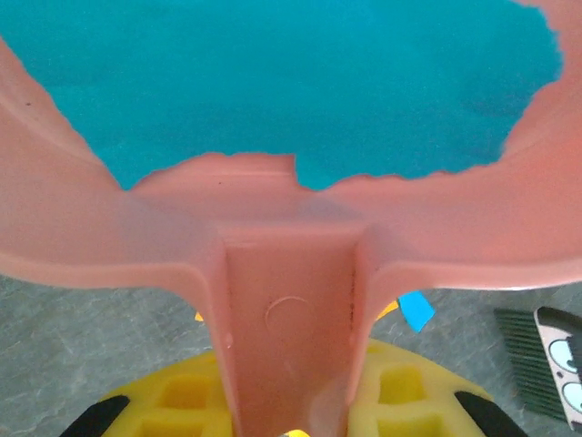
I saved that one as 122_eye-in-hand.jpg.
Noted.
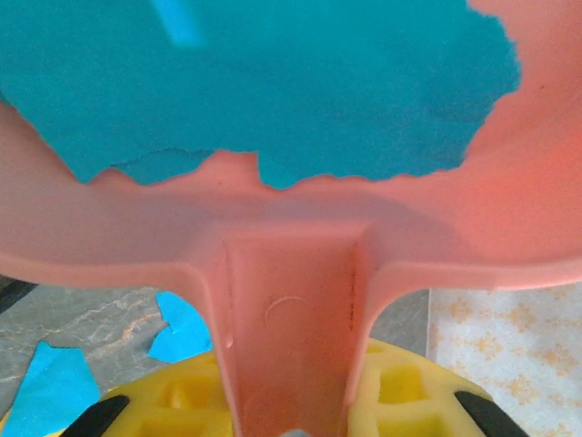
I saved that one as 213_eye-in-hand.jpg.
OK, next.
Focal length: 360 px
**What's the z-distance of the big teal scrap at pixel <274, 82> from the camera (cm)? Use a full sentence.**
The range from the camera to the big teal scrap at pixel <274, 82> is 7.1 cm.

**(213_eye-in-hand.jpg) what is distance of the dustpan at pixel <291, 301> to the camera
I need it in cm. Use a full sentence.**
In camera coordinates, the dustpan at pixel <291, 301> has a depth of 6.6 cm.

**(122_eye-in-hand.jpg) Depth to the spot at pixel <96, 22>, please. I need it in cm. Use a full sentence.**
Looking through the camera, the spot at pixel <96, 22> is about 6.6 cm away.

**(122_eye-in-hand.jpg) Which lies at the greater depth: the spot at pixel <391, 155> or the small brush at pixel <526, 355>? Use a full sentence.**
Comparing how far the spot at pixel <391, 155> and the small brush at pixel <526, 355> are from the camera, the farther is the small brush at pixel <526, 355>.

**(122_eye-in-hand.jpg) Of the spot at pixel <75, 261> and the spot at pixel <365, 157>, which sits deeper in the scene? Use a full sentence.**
Given the spot at pixel <75, 261> and the spot at pixel <365, 157>, the farther one from the lens is the spot at pixel <365, 157>.

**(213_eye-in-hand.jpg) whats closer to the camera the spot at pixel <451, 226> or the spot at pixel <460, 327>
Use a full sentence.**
Out of the spot at pixel <451, 226> and the spot at pixel <460, 327>, closest to the camera is the spot at pixel <451, 226>.

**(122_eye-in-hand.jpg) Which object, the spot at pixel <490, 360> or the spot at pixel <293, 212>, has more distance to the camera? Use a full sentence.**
Given the spot at pixel <490, 360> and the spot at pixel <293, 212>, the farther one from the lens is the spot at pixel <490, 360>.

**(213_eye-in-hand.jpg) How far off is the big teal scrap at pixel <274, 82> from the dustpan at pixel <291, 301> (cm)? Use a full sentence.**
The 3D distance between the dustpan at pixel <291, 301> and the big teal scrap at pixel <274, 82> comes to 4.3 cm.

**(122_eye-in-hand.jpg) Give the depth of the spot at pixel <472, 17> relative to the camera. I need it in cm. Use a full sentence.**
The spot at pixel <472, 17> sits 6.5 cm from the camera.

